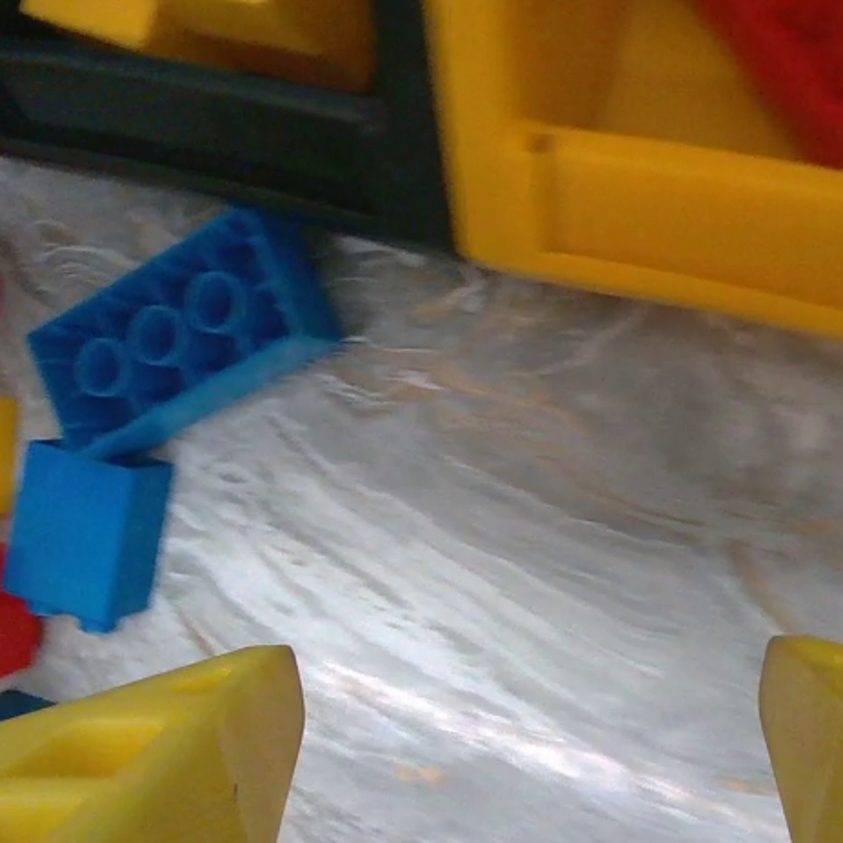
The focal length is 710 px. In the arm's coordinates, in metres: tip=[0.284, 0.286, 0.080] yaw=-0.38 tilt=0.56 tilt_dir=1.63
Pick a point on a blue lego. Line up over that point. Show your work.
Blue lego: pixel (228, 311)
Going straight down, the gripper lands at: (604, 587)
Offset right in the picture: about -0.077 m
Offset up in the picture: about 0.062 m
Picture right, in the arm's axes = (cos(yaw), sin(yaw)) = (cos(-0.38), sin(-0.38)) = (0.929, -0.371)
Picture up, in the arm's axes = (-sin(yaw), cos(yaw)) = (0.371, 0.929)
Move = offset right * picture right + offset up * picture up = -0.077 * (0.929, -0.371) + 0.062 * (0.371, 0.929) = (-0.049, 0.086) m
Target = tip + move = (0.284, 0.286) + (-0.049, 0.086) = (0.235, 0.372) m
Distance to move = sqrt((-0.049)^2 + 0.086^2) = 0.099 m
Lined up before moving (within 0.02 m)? 0.099 >= 0.02, so no
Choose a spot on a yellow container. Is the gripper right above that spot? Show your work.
Yellow container: pixel (620, 162)
Going straight down, the gripper lands at: (604, 587)
Offset right in the picture: about 0.011 m
Offset up in the picture: about 0.072 m
Picture right, in the arm's axes = (cos(yaw), sin(yaw)) = (cos(-0.38), sin(-0.38)) = (0.929, -0.371)
Picture up, in the arm's axes = (-sin(yaw), cos(yaw)) = (0.371, 0.929)
Move = offset right * picture right + offset up * picture up = 0.011 * (0.929, -0.371) + 0.072 * (0.371, 0.929) = (0.037, 0.063) m
Target = tip + move = (0.284, 0.286) + (0.037, 0.063) = (0.321, 0.349) m
Distance to move = sqrt(0.037^2 + 0.063^2) = 0.073 m
Lined up (within 0.02 m)? 0.073 >= 0.02, so no
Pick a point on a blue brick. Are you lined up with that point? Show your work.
Blue brick: pixel (19, 698)
Going straight down, the gripper lands at: (604, 587)
Offset right in the picture: about -0.157 m
Offset up in the picture: about -0.034 m
Picture right, in the arm's axes = (cos(yaw), sin(yaw)) = (cos(-0.38), sin(-0.38)) = (0.929, -0.371)
Picture up, in the arm's axes = (-sin(yaw), cos(yaw)) = (0.371, 0.929)
Move = offset right * picture right + offset up * picture up = -0.157 * (0.929, -0.371) + (-0.034) * (0.371, 0.929) = (-0.158, 0.027) m
Target = tip + move = (0.284, 0.286) + (-0.158, 0.027) = (0.126, 0.313) m
Distance to move = sqrt((-0.158)^2 + 0.027^2) = 0.160 m
Lined up (within 0.02 m)? 0.160 >= 0.02, so no
